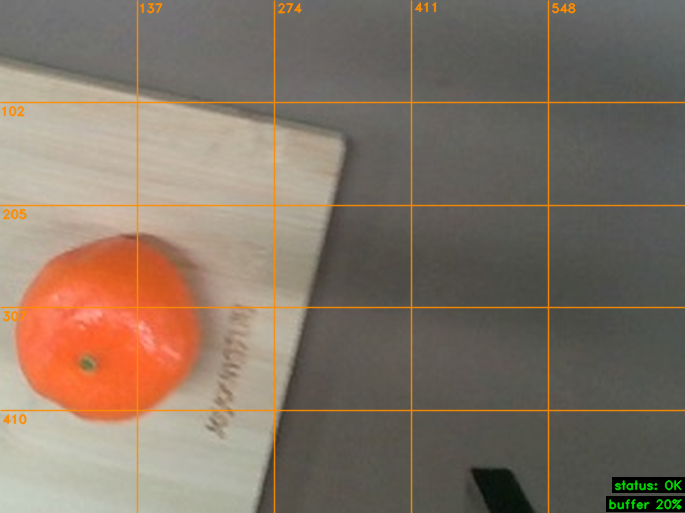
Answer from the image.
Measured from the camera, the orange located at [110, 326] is 0.351 m away.
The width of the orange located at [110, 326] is 0.075 m.
